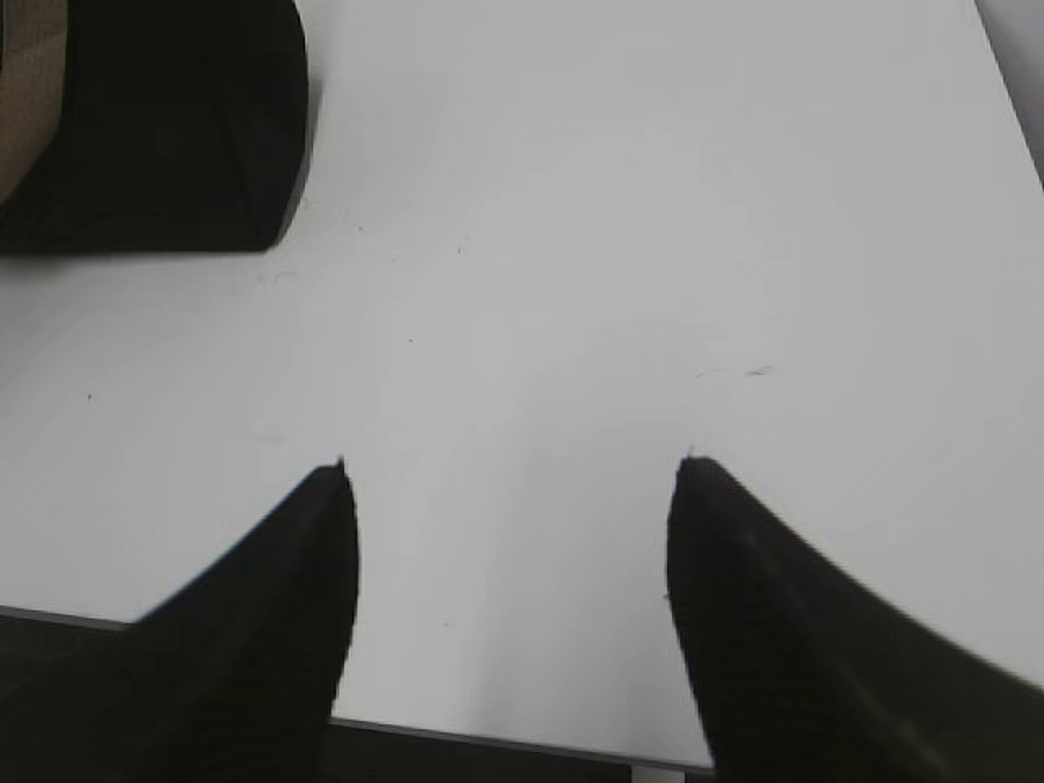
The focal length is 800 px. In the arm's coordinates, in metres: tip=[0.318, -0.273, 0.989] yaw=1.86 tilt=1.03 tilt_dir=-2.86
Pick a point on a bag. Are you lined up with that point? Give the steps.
Bag: pixel (165, 132)
Going straight down, the gripper lands at: (504, 764)
Offset right in the image ≈ -0.152 m
Offset up in the image ≈ 0.251 m
Image right, in the arm's axes = (cos(yaw), sin(yaw)) = (cos(1.86), sin(1.86)) = (-0.285, 0.958)
Image up, in the arm's axes = (-sin(yaw), cos(yaw)) = (-0.958, -0.285)
Move = offset right × image right + offset up × image up = -0.152 × (-0.285, 0.958) + 0.251 × (-0.958, -0.285) = (-0.197, -0.217) m
Goal = tip + move = (0.318, -0.273) + (-0.197, -0.217) = (0.121, -0.490) m
Length of the move = √((-0.197)² + (-0.217)²) = 0.293 m
Lined up (within 0.02 m)? 0.293 ≥ 0.02, so no
